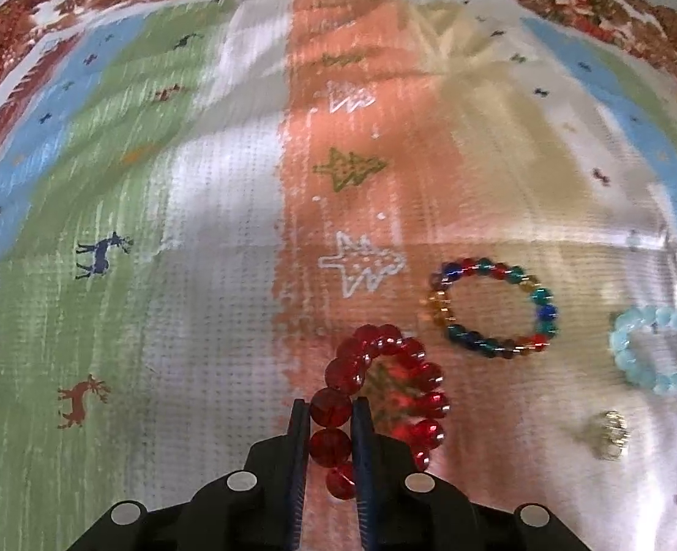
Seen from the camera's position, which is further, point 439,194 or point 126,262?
point 439,194

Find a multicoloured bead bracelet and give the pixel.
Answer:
(494,308)

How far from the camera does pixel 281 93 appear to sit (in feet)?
0.832

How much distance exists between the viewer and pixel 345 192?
0.210m

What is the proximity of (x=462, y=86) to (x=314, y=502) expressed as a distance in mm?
314

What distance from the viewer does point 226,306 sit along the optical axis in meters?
0.170

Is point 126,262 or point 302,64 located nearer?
point 126,262

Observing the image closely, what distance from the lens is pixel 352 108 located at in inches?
9.74

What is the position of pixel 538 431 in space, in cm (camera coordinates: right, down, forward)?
(9.5, 7.0, 14.8)

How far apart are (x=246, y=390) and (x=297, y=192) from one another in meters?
0.112

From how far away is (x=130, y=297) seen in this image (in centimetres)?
16.9

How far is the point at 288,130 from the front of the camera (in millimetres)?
230

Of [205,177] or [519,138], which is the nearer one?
[205,177]

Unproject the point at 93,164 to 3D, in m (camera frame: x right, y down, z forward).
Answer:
(-0.170, -0.084, 0.216)

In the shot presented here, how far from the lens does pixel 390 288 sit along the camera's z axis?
0.182 metres

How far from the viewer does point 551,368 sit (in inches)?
6.44

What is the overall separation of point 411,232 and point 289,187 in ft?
0.237

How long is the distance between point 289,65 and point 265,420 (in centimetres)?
27.1

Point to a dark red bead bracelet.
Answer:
(407,362)
